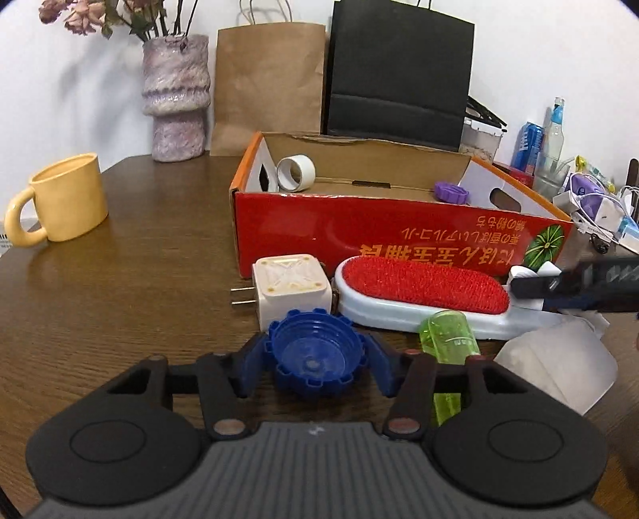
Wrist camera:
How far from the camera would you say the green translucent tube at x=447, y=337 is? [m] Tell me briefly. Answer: I'd estimate 0.153 metres.
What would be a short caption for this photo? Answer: Gripper facing a cluttered wooden table
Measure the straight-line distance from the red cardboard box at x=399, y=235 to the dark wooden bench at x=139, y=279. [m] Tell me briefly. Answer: 0.207 metres or so.
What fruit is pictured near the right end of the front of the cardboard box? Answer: A green striped watermelon is printed there.
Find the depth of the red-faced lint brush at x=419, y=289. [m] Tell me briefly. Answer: It's roughly 0.183 metres from the lens.
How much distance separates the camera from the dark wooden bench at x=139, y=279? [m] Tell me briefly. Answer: I'd say 0.212 metres.
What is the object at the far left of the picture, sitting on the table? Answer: It is a yellow mug with its handle on the left.
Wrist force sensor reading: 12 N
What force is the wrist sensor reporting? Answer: 12 N
